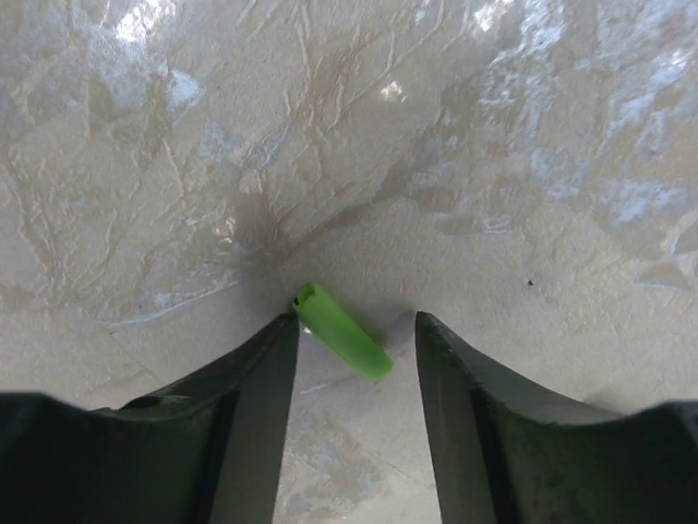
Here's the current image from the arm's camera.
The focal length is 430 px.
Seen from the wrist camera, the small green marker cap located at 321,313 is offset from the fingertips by 1.1 centimeters left.
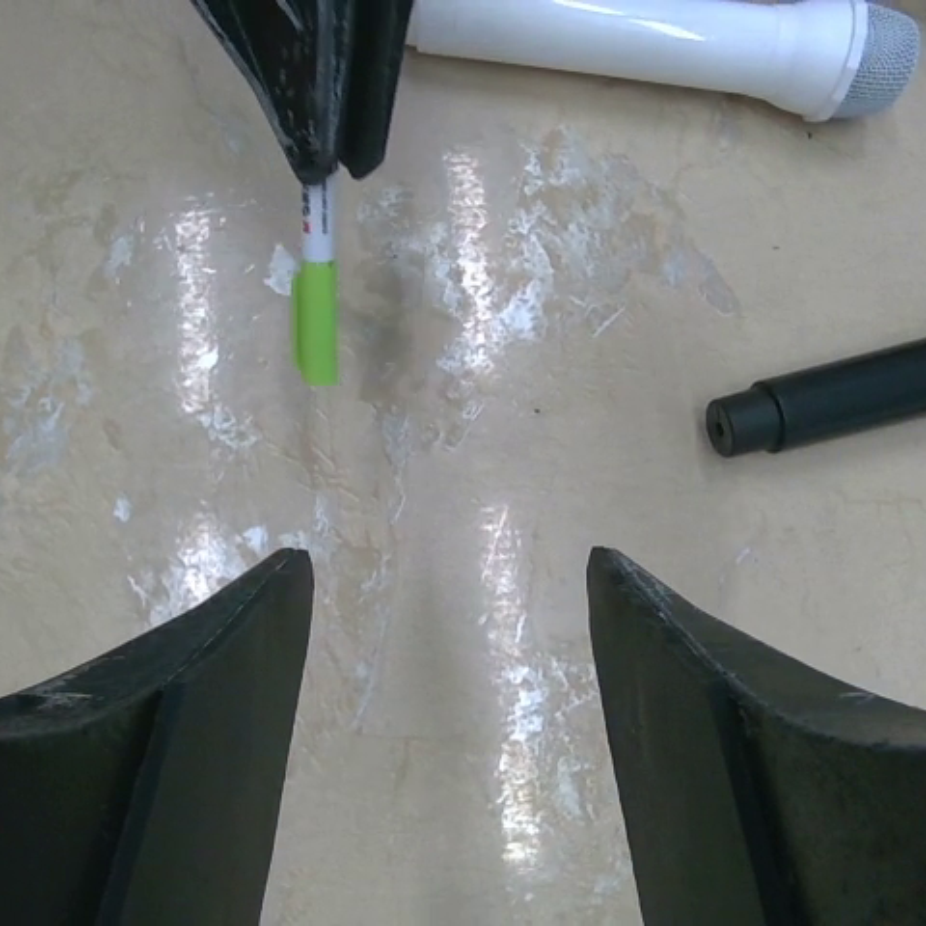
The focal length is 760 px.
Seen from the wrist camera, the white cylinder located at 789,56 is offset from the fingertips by 14.1 centimeters right.
